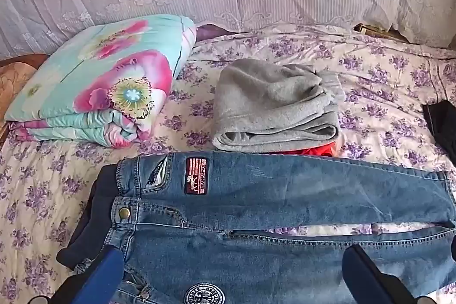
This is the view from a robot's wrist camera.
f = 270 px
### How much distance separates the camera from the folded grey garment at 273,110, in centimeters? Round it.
42 centimeters

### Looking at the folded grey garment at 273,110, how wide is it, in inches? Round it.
9 inches

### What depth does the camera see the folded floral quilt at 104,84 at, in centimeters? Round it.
47 centimeters

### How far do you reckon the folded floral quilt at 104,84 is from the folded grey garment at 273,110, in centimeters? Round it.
33 centimeters

